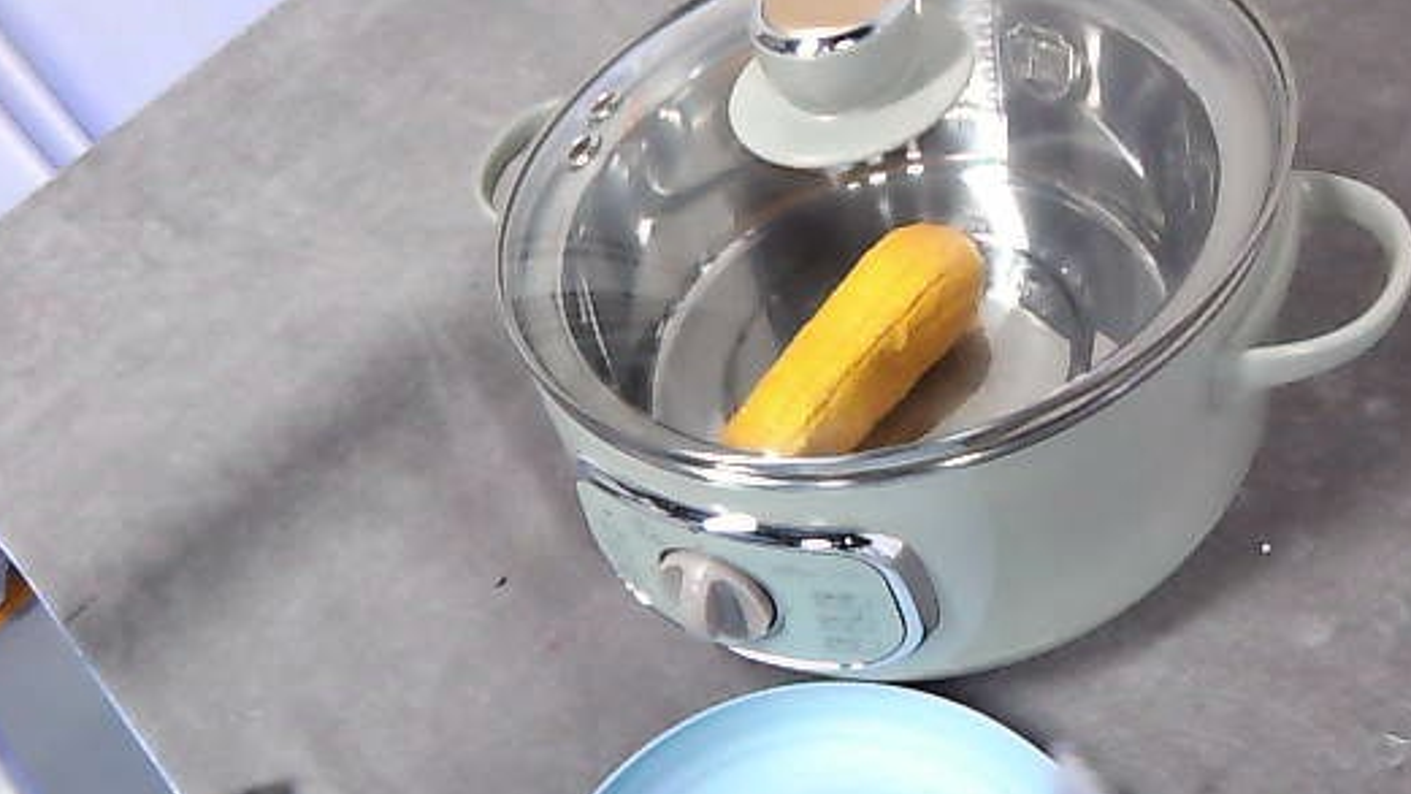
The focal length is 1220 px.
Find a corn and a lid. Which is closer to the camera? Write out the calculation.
Corn: pixel (857, 340), depth ≈ 40.6 cm
Lid: pixel (897, 199), depth ≈ 47.3 cm
Depths: 40.6 < 47.3
Closer to the camera: corn
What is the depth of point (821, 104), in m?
0.347
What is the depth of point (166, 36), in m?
1.381
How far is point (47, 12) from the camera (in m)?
1.295
